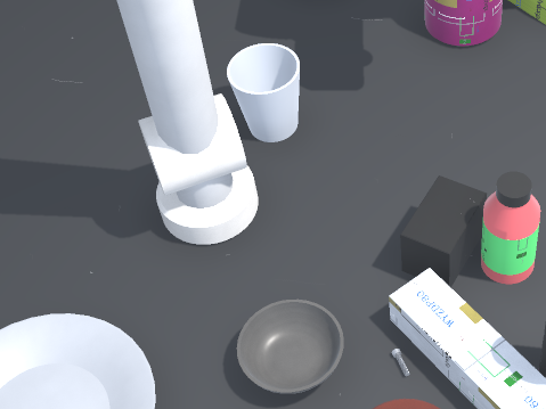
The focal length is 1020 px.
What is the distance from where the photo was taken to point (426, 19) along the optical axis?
1146 millimetres

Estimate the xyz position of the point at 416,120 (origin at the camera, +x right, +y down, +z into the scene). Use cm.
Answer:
(15.3, -9.0, 107.8)

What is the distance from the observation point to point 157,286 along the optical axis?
0.985m

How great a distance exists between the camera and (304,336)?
0.923 m

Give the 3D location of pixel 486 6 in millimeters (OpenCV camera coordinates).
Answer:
(231, -215, 1094)

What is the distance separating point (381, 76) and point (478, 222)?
253mm

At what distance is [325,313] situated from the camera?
0.909m

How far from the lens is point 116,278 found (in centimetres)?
99.8

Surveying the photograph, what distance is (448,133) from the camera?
1.060 meters

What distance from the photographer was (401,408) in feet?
2.412

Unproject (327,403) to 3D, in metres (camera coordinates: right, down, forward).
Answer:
(0.047, 0.173, 0.882)

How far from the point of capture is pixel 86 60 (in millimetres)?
1202

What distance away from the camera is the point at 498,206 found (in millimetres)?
872
